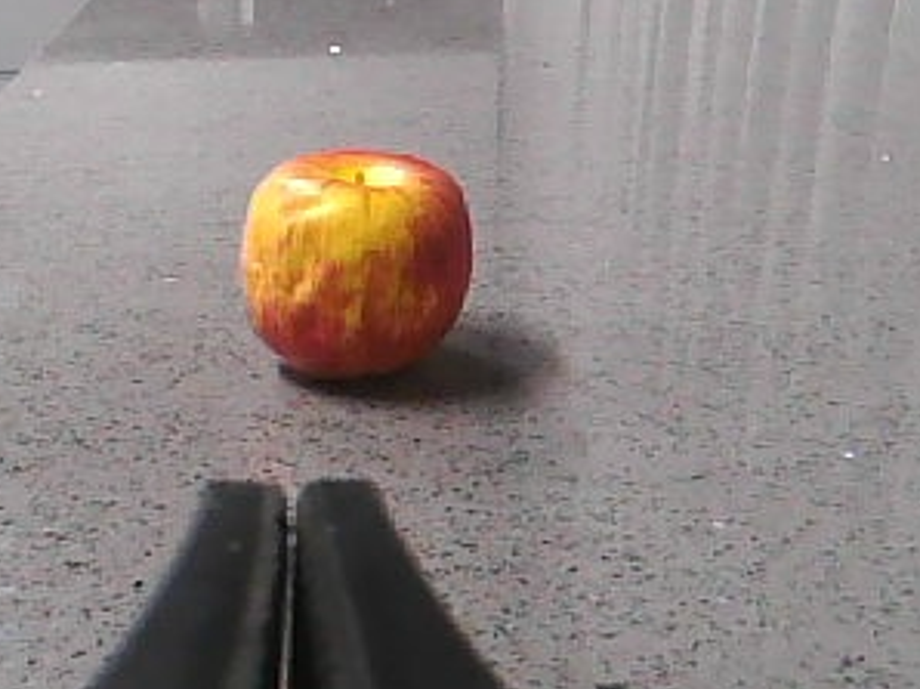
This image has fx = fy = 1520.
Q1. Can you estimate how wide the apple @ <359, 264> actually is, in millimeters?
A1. 69 mm.

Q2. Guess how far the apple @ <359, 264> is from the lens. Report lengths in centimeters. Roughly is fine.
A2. 44 cm.

